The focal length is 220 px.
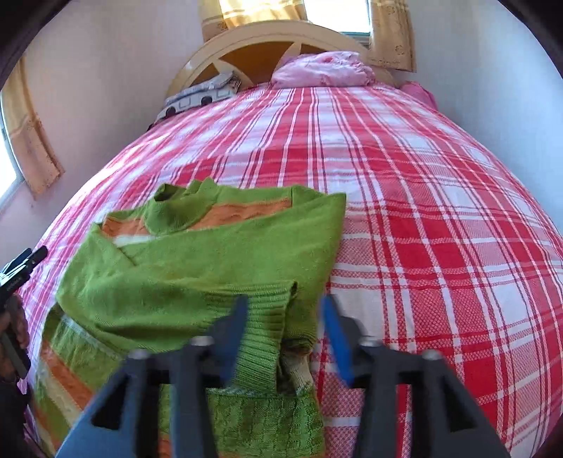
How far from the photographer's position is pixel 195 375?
5.6cm

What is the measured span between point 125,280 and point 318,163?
28.9cm

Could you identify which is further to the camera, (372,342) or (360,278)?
(360,278)

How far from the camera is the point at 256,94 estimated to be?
3.004ft

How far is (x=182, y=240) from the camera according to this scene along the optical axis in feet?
0.72

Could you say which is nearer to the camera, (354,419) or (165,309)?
(354,419)

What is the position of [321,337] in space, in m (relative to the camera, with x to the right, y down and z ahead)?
(0.026, 0.066, 0.138)

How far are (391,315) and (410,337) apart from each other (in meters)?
0.02

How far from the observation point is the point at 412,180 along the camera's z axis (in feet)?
0.80

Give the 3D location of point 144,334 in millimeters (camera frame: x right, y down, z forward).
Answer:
(-114, 75, 138)

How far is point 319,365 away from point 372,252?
0.362 feet

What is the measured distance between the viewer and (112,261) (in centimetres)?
20.7

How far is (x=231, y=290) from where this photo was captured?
0.463 ft

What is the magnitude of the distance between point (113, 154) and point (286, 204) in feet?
6.67

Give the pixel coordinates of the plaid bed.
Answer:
[422,211]

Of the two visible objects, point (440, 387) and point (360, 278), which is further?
point (360, 278)

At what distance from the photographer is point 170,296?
150 millimetres

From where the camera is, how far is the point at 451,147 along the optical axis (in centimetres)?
30.3
